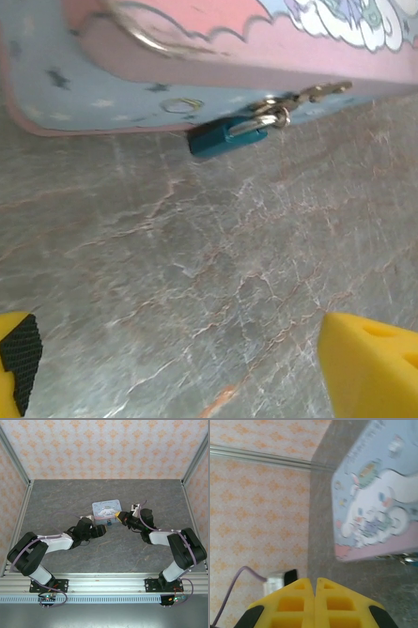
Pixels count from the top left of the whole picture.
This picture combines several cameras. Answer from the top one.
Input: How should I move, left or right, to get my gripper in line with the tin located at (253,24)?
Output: right
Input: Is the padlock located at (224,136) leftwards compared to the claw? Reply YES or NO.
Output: NO
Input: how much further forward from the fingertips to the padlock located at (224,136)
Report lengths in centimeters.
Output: 7.4 centimeters
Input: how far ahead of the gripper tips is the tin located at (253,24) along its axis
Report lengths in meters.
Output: 0.025 meters
